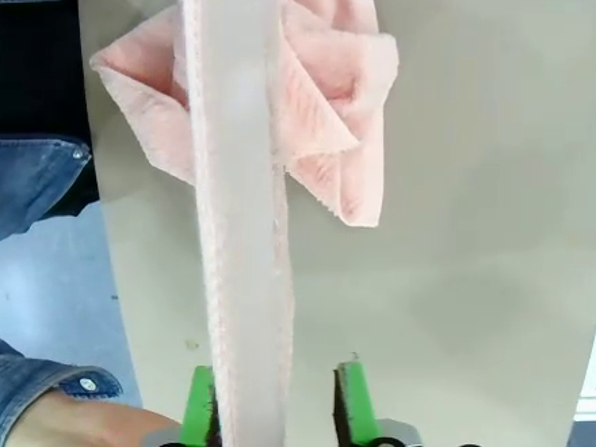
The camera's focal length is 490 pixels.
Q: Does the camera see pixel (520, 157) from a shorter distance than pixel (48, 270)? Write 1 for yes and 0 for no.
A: 1
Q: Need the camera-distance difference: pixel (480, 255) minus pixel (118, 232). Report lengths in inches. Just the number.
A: -4.1
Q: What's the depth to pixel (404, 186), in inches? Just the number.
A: 19.6
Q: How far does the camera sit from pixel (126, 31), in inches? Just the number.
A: 20.7
